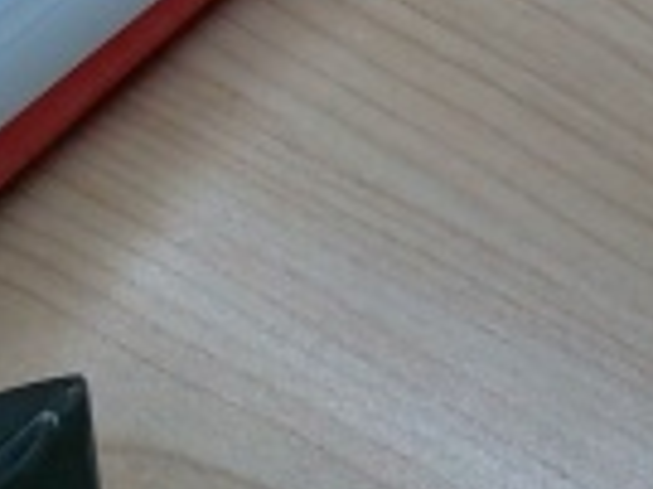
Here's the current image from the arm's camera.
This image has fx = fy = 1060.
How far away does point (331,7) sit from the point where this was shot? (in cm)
approx. 14.9 centimetres
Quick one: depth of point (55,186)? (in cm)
approx. 14.0 centimetres
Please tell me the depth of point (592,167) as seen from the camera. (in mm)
approx. 128 millimetres
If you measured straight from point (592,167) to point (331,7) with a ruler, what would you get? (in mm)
approx. 44 millimetres
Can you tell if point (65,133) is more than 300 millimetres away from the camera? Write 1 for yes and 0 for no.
0
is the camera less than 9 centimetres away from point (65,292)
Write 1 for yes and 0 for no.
0
